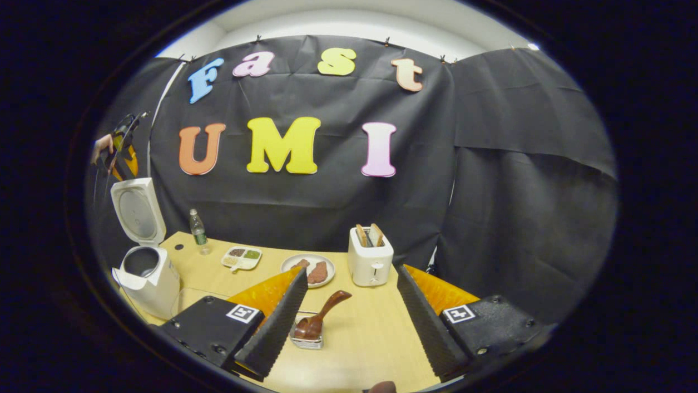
Q: From where this photo was taken, how far away is the spot at (x=418, y=201), in centimeters? Number only.
A: 94
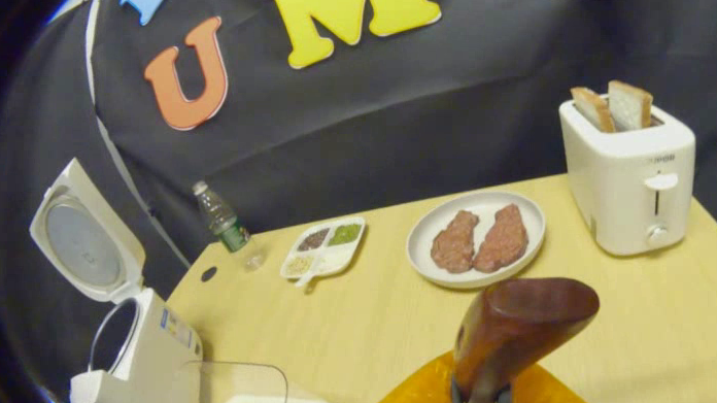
Q: From where this photo was taken, how far away is the spot at (x=568, y=93), in centimeters? Number only.
A: 55
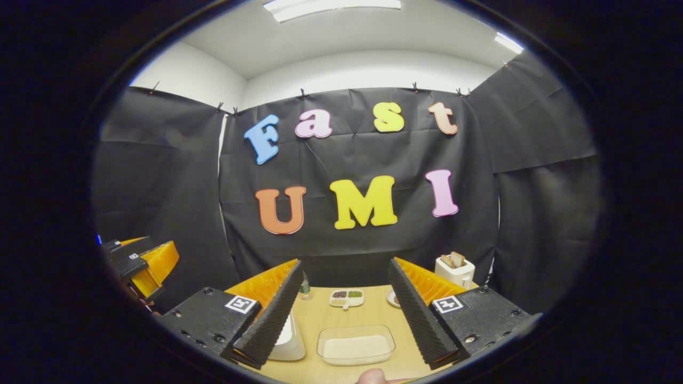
Q: From where this photo was taken, how far away is the spot at (x=308, y=321), in centimeters? Number only.
A: 52
